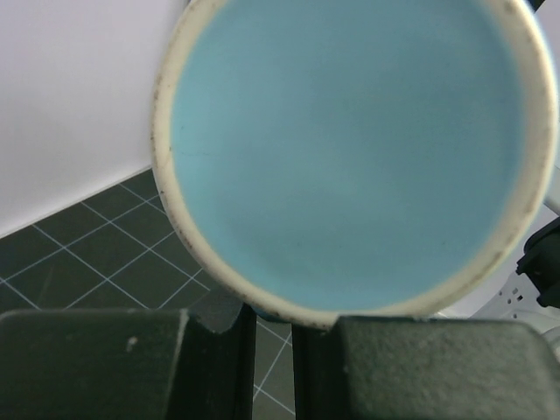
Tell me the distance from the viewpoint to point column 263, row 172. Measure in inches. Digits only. 3.0
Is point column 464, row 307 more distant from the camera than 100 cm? nope
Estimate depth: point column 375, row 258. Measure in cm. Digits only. 7.4
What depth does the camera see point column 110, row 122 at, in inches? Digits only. 28.3
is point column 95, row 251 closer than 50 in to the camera yep
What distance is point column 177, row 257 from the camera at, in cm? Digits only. 69.8
